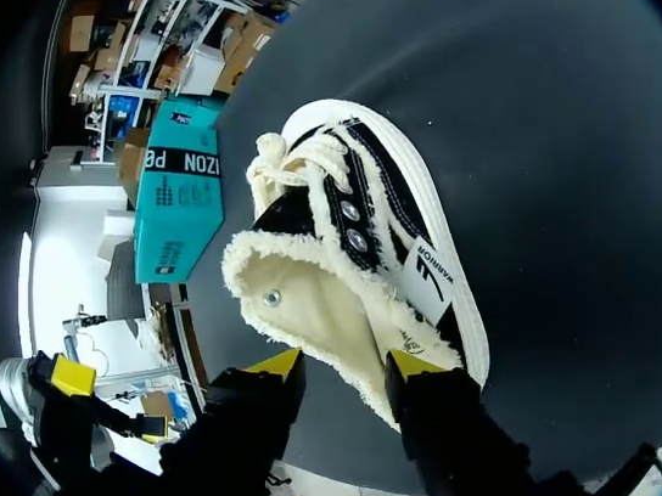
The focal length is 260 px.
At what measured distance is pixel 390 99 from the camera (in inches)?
7.34

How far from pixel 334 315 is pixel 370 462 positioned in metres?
0.19

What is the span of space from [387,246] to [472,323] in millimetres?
69

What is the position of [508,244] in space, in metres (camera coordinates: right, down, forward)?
(0.108, -0.002, 0.129)

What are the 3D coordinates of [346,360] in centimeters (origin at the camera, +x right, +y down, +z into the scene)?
(0.9, 6.6, 14.1)

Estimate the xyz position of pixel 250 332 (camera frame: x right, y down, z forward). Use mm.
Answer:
(-120, 124, 351)

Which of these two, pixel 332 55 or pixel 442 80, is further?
pixel 332 55

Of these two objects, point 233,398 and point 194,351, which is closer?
point 233,398

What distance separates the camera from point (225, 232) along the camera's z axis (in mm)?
407

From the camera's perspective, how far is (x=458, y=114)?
0.15 metres

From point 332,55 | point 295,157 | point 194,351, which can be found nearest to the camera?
point 295,157

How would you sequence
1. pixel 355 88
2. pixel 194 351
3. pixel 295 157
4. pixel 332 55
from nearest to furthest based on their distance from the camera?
pixel 295 157 → pixel 355 88 → pixel 332 55 → pixel 194 351

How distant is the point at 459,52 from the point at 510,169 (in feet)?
0.35

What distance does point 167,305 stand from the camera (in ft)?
3.62

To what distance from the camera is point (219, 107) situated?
4.548 ft

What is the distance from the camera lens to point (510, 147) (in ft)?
0.41

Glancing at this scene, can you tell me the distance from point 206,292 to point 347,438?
0.41m

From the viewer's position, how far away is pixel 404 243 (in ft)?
0.41

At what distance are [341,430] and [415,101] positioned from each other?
0.32 m

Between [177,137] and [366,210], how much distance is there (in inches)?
17.91

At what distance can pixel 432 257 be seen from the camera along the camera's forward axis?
124 millimetres

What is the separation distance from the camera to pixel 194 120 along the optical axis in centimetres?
134.8

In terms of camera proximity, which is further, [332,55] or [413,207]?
[332,55]
